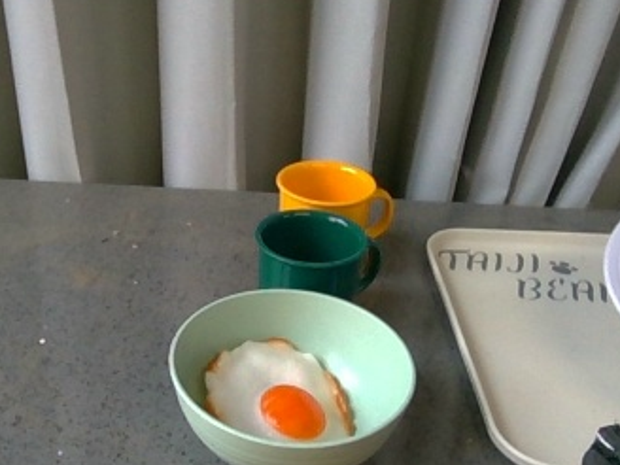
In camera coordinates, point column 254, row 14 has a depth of 25 in.
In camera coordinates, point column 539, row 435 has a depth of 17 in.
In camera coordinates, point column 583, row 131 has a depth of 28 in.
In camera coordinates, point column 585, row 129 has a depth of 28 in.
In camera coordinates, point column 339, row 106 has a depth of 26 in.
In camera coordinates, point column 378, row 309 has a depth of 21 in.
